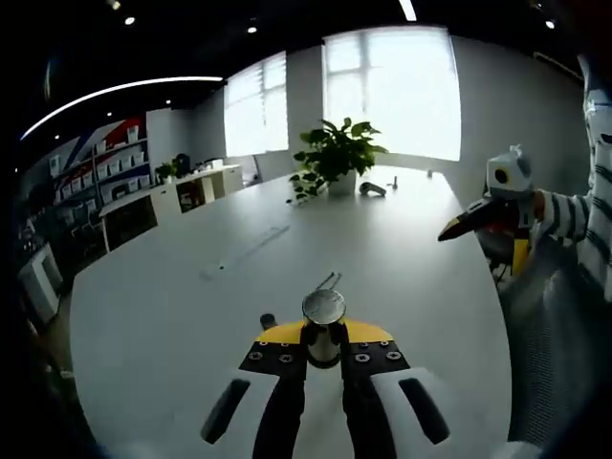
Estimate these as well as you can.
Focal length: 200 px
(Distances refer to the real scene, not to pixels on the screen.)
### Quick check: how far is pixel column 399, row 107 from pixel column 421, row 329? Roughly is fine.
~2.5 meters

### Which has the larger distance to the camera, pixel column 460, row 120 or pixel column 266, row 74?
That would be pixel column 266, row 74.

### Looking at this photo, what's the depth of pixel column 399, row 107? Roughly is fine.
The depth is 2.0 meters.

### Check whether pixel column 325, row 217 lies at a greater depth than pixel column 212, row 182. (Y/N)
N

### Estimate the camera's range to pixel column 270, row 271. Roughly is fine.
Somewhere near 0.4 meters.

